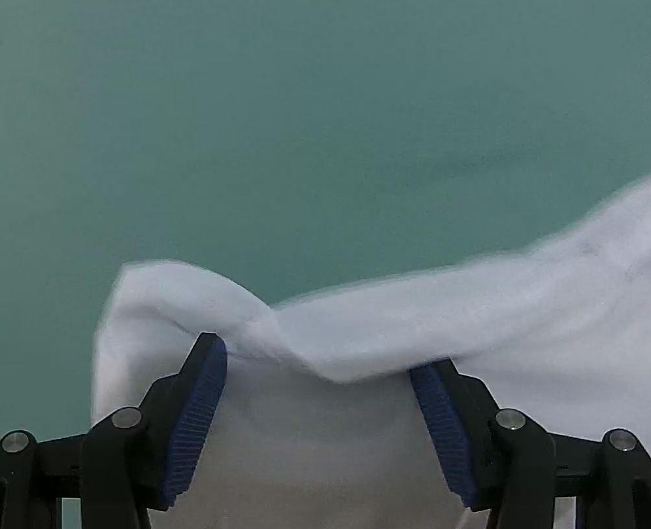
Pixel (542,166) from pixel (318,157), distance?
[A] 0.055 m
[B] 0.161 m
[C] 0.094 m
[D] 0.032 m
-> [C]
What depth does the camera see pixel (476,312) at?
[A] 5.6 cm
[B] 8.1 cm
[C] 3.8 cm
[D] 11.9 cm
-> [D]
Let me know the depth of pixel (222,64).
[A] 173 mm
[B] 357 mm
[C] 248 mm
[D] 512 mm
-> [A]
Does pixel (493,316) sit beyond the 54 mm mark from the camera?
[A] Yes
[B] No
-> [A]
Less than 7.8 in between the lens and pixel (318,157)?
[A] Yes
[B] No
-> [A]
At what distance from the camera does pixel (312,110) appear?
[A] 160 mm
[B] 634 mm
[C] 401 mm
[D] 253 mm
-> [A]
